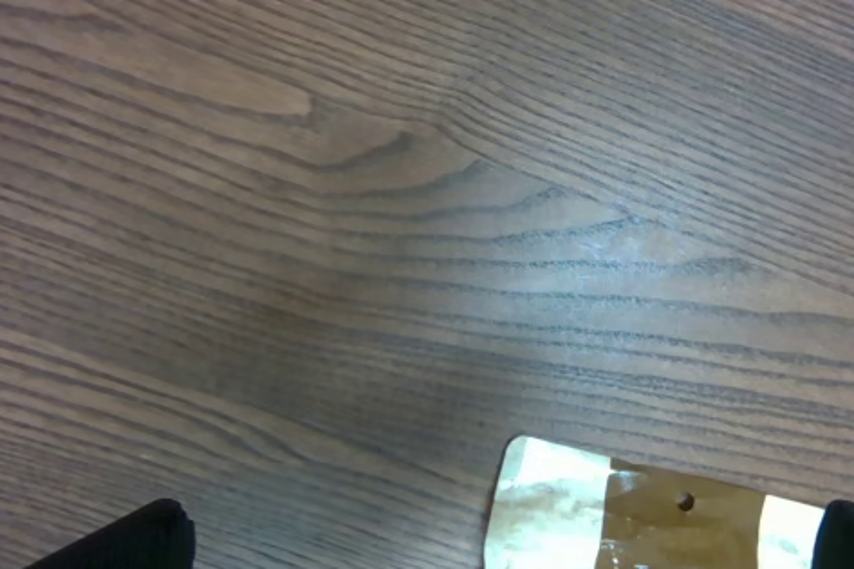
[request] left shift needed to align gripper with the packet @ <620, 533>? (Y/N)
[reply] N
[request] The packet @ <620, 533>: still ahead of the fingertips after they advance 5cm in the direction they face? (Y/N)
[reply] Y
